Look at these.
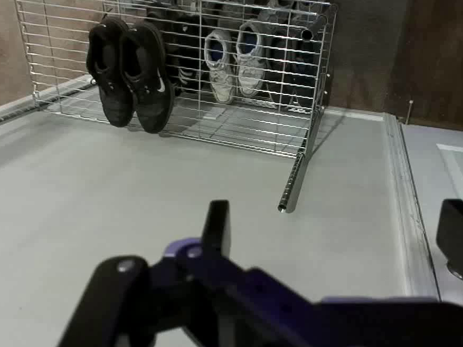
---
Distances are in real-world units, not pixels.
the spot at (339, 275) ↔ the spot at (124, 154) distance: 71.0cm
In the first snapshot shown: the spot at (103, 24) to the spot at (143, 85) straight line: 17.8cm
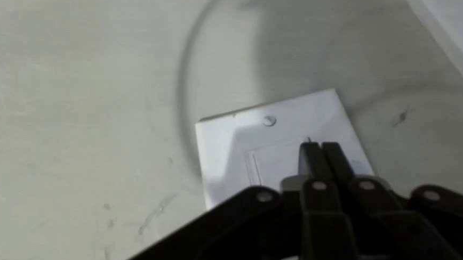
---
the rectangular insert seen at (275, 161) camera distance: 22.0cm
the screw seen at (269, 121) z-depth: 23.2cm
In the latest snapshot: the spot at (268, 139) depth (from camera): 22.7cm
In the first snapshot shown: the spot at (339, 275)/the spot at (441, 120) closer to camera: The spot at (339, 275)
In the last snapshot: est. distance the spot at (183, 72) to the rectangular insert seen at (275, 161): 8.6cm
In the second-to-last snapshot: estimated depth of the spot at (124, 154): 115.2cm
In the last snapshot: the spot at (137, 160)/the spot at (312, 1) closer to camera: The spot at (137, 160)
